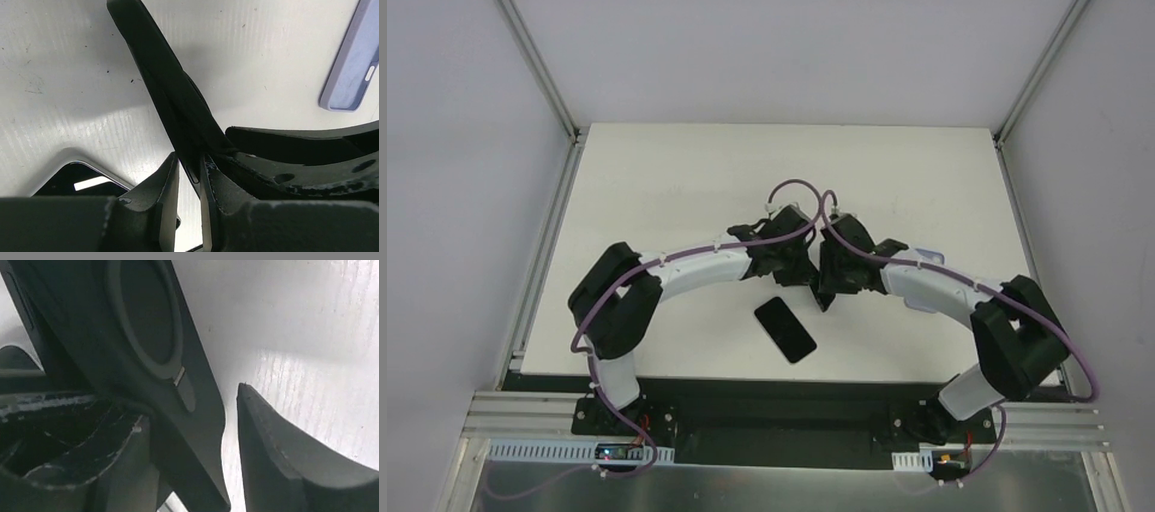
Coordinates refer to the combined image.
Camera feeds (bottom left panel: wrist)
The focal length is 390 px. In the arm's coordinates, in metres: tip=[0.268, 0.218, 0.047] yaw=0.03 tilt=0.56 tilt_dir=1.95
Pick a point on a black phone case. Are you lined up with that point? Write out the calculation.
Black phone case: pixel (127, 302)
Where the gripper would land: (204, 384)
Gap right in the picture ≈ -0.021 m
Gap up in the picture ≈ 0.038 m
Picture right, in the arm's axes = (cos(yaw), sin(yaw)) = (cos(0.03), sin(0.03)) = (1.000, 0.030)
Picture up, in the arm's axes = (-sin(yaw), cos(yaw)) = (-0.030, 1.000)
Move = gap right * picture right + gap up * picture up = -0.021 * (1.000, 0.030) + 0.038 * (-0.030, 1.000) = (-0.022, 0.037) m
New position = tip + move = (0.268, 0.218) + (-0.022, 0.037) = (0.246, 0.255) m
Distance to move = sqrt((-0.022)^2 + 0.037^2) = 0.043 m
Lined up (within 0.02 m)? 0.043 >= 0.02, so no
